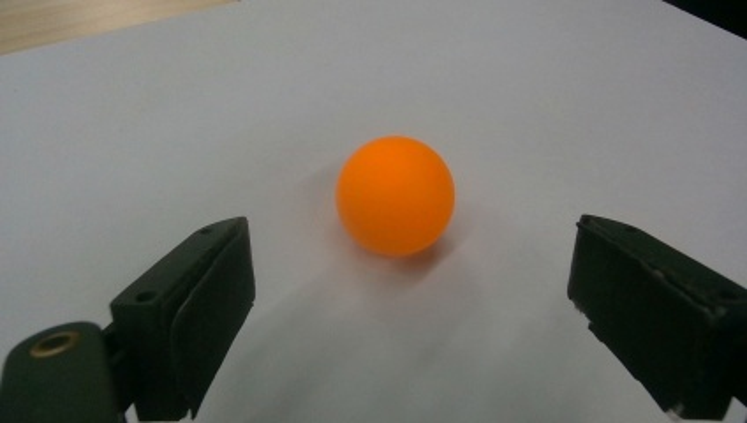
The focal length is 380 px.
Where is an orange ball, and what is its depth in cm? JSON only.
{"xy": [395, 182], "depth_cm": 11.5}
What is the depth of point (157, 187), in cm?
14.6
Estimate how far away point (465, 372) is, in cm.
11.8
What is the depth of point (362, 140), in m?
0.172
